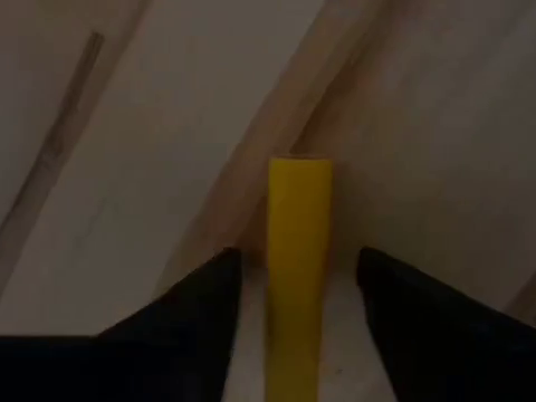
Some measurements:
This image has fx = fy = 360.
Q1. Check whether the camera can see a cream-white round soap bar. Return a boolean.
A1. false

